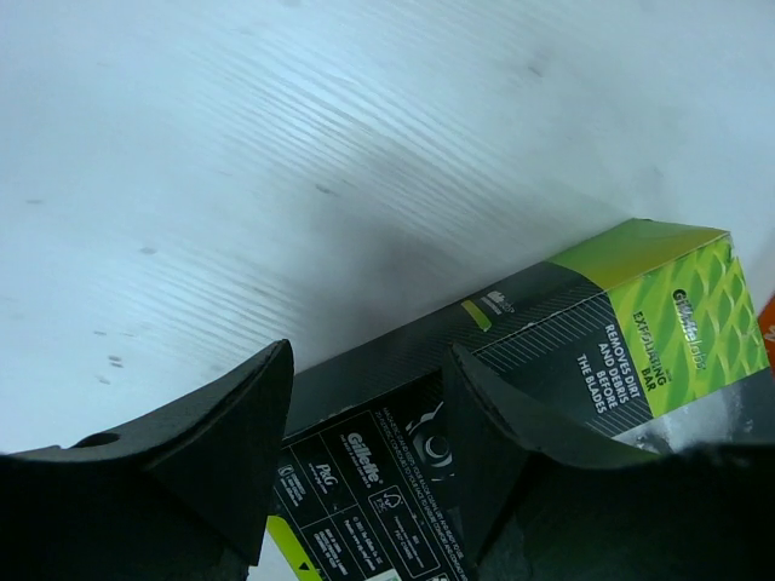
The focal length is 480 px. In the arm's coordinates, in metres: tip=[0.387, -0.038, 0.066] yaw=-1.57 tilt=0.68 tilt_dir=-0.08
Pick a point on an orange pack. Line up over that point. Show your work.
Orange pack: at (768, 315)
Spot straight below the gripper: (367, 310)
Offset right in the image ≈ 0.176 m
Offset up in the image ≈ -0.003 m
Image right, in the arm's axes = (cos(yaw), sin(yaw)) = (cos(-1.57), sin(-1.57)) = (0.001, -1.000)
Image up, in the arm's axes = (-sin(yaw), cos(yaw)) = (1.000, 0.001)
Move = offset right × image right + offset up × image up = 0.176 × (0.001, -1.000) + (-0.003) × (1.000, 0.001) = (-0.003, -0.176) m
Goal = tip + move = (0.387, -0.038) + (-0.003, -0.176) = (0.384, -0.214) m
Length of the move = √((-0.003)² + (-0.176)²) = 0.176 m
Lined up to begin with (within 0.02 m)? 0.176 ≥ 0.02, so no
